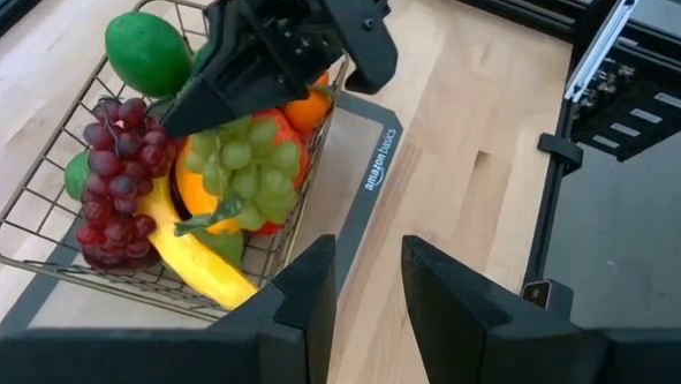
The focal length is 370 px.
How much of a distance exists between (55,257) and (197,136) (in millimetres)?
258

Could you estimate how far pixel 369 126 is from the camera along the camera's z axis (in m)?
0.48

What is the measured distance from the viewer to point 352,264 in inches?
16.20

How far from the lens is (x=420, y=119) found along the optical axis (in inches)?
19.54

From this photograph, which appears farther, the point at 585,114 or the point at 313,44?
the point at 585,114

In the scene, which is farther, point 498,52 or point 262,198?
point 498,52

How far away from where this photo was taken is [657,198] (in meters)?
1.49

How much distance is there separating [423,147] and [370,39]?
0.34m

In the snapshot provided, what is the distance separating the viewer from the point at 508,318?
6.1 centimetres

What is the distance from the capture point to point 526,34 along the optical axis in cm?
57.9

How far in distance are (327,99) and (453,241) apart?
0.23 metres

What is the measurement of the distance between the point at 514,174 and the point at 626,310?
1.20 meters

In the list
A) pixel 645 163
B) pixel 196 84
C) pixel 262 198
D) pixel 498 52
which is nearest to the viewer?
pixel 196 84

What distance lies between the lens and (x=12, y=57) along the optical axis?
0.47 metres

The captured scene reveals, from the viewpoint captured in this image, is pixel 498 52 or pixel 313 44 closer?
pixel 313 44

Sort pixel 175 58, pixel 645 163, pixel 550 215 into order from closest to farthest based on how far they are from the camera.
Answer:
pixel 175 58 < pixel 550 215 < pixel 645 163

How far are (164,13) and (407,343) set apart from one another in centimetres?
53.6

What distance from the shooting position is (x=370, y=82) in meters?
0.16

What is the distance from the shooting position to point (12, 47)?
1.541 feet

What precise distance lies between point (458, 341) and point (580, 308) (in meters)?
1.50

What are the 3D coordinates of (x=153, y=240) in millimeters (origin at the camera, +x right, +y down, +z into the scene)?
(-149, 39, 294)

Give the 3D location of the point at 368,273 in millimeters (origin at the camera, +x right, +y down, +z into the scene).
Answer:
(30, 89, 409)

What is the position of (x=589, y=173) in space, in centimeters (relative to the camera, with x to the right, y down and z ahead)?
(99.2, -7.4, 149.4)
